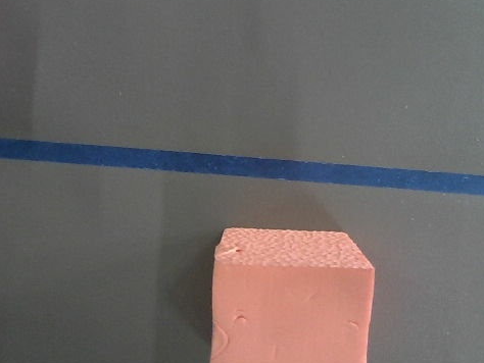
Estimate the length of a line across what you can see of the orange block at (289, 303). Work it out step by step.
Physical span ≈ 5.7 cm
Edge pixels: (212, 301), (370, 307)
Apparent span = √((370 − 212)² + (307 − 301)²) = 158 px
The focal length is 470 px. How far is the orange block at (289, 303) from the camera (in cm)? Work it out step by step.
Distance from the camera = focal length × physical span ÷ apparent span = 470 × 5.7 ÷ 158 = 17.0 cm
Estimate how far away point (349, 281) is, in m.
0.17
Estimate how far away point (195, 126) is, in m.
0.23
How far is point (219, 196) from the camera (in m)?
0.23
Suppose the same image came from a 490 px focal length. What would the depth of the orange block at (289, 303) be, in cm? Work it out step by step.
Distance from the camera = focal length × physical span ÷ apparent span = 490 × 5.7 ÷ 158 = 17.7 cm
